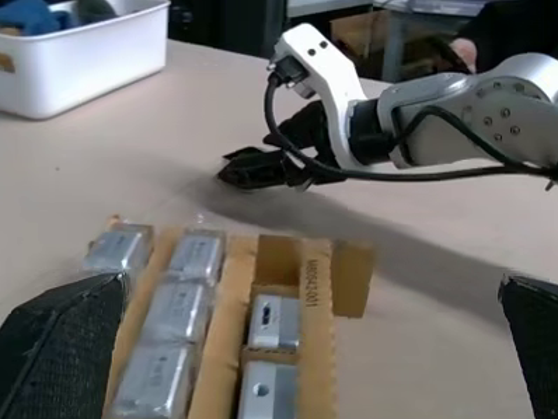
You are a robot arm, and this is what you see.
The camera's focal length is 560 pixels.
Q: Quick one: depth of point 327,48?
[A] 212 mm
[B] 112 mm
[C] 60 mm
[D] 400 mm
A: D
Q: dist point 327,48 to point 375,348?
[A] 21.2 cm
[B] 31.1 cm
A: A
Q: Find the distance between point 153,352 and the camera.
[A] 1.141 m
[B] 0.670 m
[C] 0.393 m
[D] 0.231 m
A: D
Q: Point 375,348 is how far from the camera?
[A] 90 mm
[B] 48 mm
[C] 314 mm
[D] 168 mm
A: C
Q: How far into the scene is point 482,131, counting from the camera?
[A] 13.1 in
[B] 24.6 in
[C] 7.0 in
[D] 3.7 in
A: A
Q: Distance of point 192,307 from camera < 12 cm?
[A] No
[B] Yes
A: A
